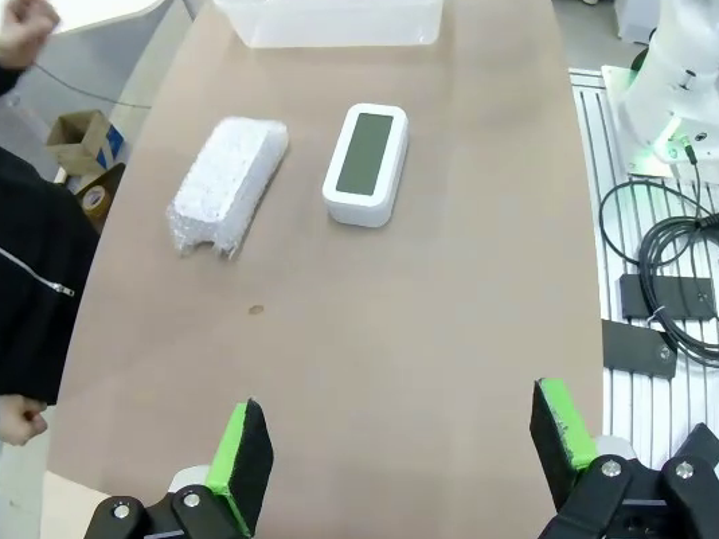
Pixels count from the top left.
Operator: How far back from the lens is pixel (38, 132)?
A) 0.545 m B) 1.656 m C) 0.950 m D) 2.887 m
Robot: B) 1.656 m
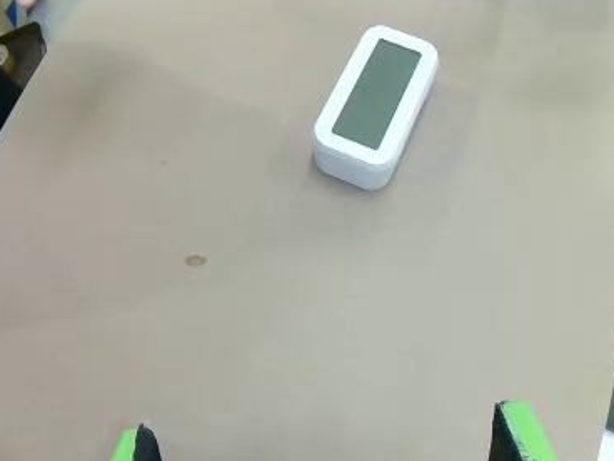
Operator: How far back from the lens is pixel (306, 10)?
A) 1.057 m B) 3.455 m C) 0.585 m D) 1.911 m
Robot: C) 0.585 m
